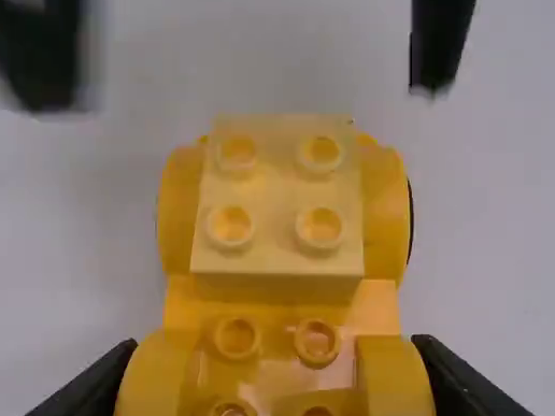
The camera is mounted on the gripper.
Question: Checking: how far is the spot at pixel (229, 38) from my camera right now?
Answer: Approximately 16.5 centimeters.

Question: What is the depth value of the pale yellow two-by-two block at (276, 194)?
Answer: Around 8.2 centimeters.

Question: distance camera the spot at pixel (316, 128)
Answer: Looks like 8.9 centimeters.

Question: distance camera the spot at pixel (384, 166)
Answer: About 9.4 centimeters.

Question: Estimate how far from the lens the spot at pixel (397, 338) is.
Answer: The camera is 8.5 centimeters from the spot at pixel (397, 338).

Question: Does the spot at pixel (190, 324) sit beyond the 20 centimeters mark from the camera? Answer yes or no.
Answer: No.

Question: Please report the distance between the lens and the spot at pixel (167, 39).
Answer: Roughly 16.5 centimeters from the viewpoint.

